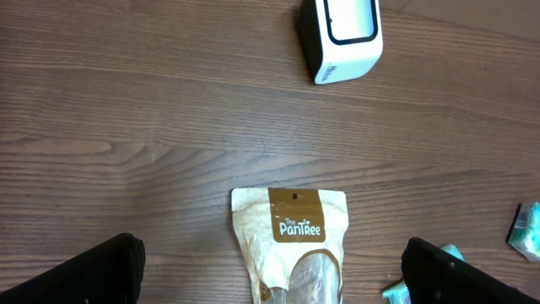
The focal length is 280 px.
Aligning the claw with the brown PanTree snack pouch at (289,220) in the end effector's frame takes 2 centimeters to the right and 14 centimeters down.
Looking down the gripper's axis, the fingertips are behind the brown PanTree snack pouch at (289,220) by 18 centimeters.
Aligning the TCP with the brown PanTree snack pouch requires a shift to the right.
